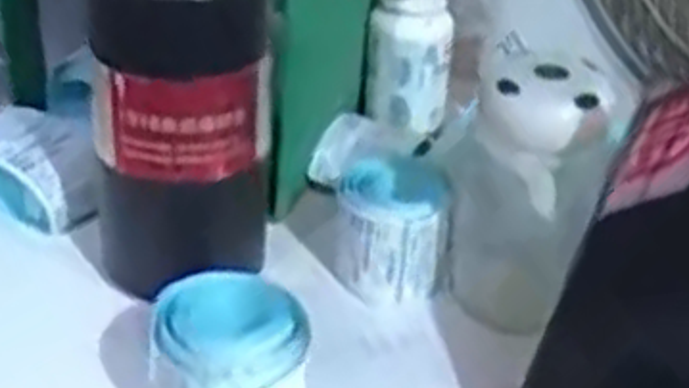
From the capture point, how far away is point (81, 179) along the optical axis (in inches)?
25.00

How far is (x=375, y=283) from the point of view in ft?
1.970

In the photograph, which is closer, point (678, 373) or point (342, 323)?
point (678, 373)

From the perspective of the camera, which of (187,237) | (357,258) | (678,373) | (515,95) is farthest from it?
(187,237)

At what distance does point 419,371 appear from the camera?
1.854 feet

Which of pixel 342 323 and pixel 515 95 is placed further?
pixel 342 323

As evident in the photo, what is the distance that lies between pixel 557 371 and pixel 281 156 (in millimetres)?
211

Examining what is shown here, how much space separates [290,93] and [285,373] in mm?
195

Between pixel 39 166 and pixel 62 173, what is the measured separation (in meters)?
0.012

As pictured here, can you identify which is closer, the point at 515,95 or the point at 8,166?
the point at 515,95

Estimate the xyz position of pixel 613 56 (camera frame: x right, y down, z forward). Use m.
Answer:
(0.150, -0.077, 0.662)

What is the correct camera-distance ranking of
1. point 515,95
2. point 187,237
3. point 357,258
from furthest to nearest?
point 187,237, point 357,258, point 515,95

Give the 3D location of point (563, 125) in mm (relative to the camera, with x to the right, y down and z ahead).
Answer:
(97, -30, 525)

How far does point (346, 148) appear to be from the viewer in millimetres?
685

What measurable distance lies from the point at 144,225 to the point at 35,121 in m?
0.083

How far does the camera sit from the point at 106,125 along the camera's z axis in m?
0.548

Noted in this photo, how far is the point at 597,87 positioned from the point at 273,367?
0.637 feet

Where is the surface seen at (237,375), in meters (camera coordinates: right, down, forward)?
(-0.043, 0.073, 0.485)

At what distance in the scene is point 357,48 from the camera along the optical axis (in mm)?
708

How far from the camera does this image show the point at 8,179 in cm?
63.4

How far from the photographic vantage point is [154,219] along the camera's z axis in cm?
65.3

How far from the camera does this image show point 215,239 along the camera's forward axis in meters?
0.656
